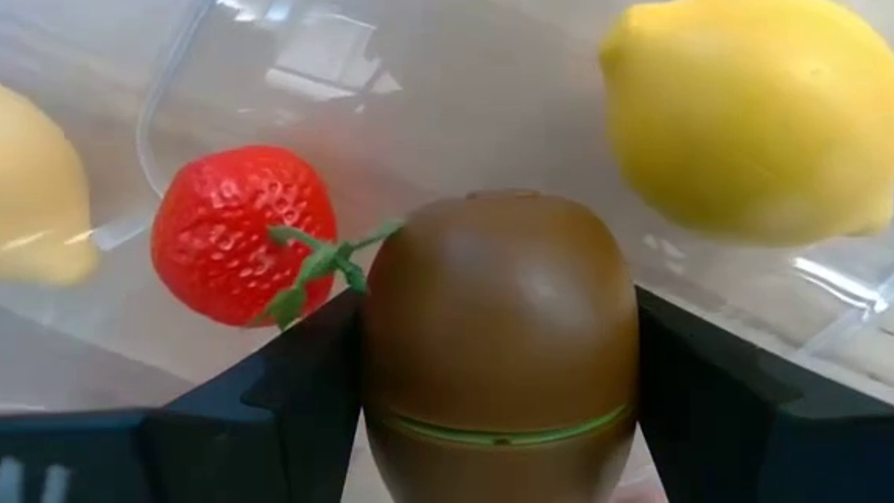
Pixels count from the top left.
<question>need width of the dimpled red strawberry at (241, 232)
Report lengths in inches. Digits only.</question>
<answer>1.4</answer>
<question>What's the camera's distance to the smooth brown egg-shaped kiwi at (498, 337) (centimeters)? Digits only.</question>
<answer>7.5</answer>
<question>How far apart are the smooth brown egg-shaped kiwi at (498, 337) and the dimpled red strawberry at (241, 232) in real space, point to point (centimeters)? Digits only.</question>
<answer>5.4</answer>
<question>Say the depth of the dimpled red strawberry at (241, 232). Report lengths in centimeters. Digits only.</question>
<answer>9.7</answer>
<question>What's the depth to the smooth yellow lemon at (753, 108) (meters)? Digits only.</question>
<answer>0.077</answer>
